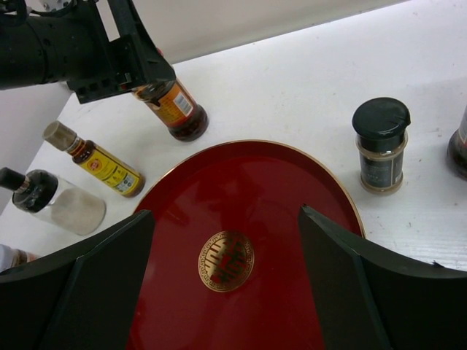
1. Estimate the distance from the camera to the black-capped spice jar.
9.0 in.
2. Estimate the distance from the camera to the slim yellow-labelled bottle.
15.1 in.
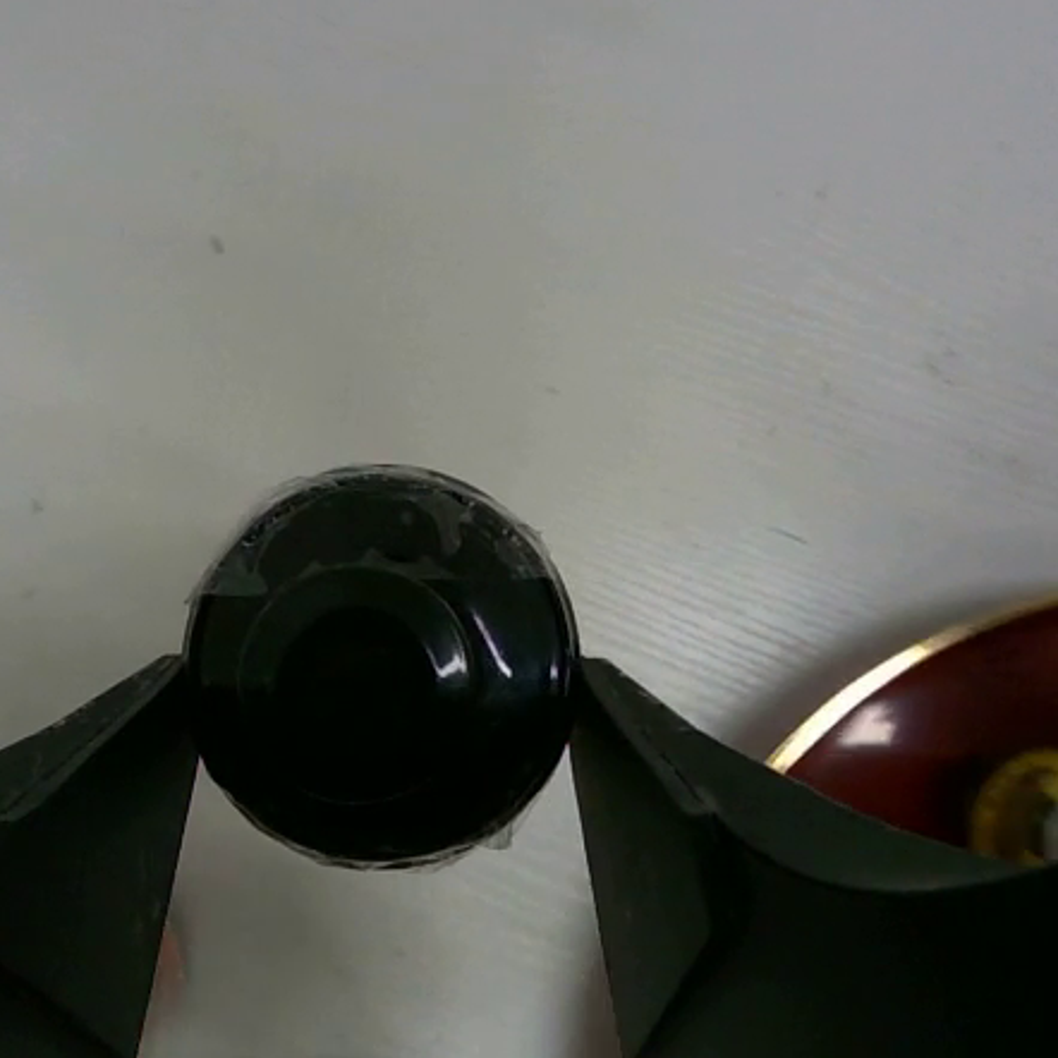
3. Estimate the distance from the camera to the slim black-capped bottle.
4.6 in.
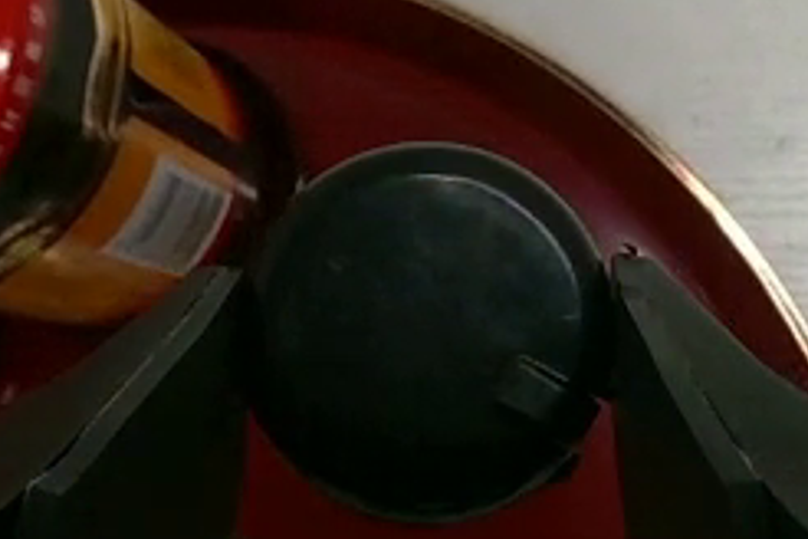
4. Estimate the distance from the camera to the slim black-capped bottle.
5.5 in.
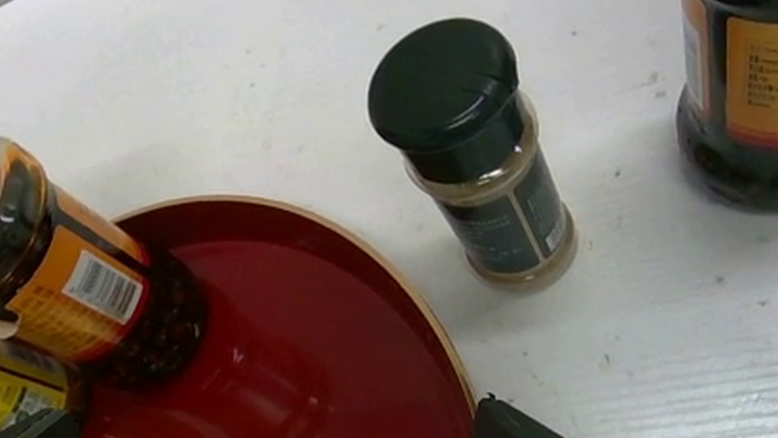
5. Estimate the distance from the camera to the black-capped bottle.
7.9 in.
